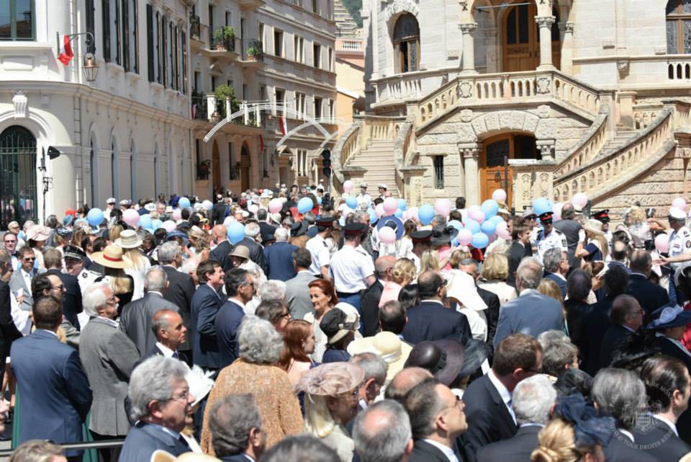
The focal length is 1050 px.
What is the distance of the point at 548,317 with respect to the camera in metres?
8.92

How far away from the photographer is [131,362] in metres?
8.05

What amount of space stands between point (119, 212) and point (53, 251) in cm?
801

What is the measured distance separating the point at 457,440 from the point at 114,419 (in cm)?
296

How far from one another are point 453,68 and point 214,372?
94.1ft

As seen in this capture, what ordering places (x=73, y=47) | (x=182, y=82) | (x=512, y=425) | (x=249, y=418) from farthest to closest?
(x=182, y=82), (x=73, y=47), (x=512, y=425), (x=249, y=418)

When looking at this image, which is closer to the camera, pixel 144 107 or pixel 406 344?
pixel 406 344

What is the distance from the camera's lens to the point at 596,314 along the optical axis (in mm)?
9125

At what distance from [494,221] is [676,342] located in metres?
7.48

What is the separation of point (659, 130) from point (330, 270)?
1704 centimetres

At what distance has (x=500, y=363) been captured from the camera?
6734 millimetres

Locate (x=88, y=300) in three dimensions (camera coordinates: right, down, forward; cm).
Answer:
(-202, 54, 820)

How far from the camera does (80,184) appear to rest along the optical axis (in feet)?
89.4

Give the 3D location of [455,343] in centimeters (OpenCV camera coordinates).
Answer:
(78, 80, 743)

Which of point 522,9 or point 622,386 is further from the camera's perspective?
point 522,9

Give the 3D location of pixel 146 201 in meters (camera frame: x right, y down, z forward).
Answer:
(-5.61, -0.83, 29.50)

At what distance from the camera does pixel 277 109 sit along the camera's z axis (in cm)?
5156

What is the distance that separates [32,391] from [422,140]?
89.2ft

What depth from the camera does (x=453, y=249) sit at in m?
12.2

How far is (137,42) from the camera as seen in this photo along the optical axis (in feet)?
109

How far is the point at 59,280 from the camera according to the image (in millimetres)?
9219

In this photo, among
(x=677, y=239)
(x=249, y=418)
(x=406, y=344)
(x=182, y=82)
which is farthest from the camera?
(x=182, y=82)

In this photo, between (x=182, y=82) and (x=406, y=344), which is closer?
(x=406, y=344)
